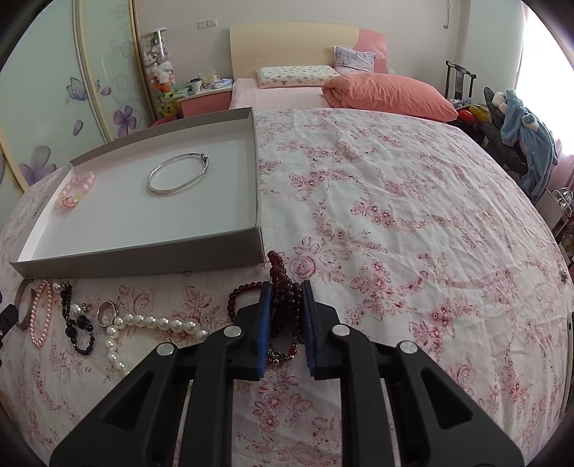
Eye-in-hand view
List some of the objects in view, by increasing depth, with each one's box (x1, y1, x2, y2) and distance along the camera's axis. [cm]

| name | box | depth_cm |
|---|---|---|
| white pearl necklace | [104, 314, 210, 372] | 10.8 |
| white gray box | [10, 108, 264, 278] | 16.2 |
| patterned pillow | [257, 65, 339, 88] | 135.7 |
| patterned pillow | [333, 46, 377, 74] | 148.1 |
| pink nightstand | [177, 85, 232, 117] | 150.5 |

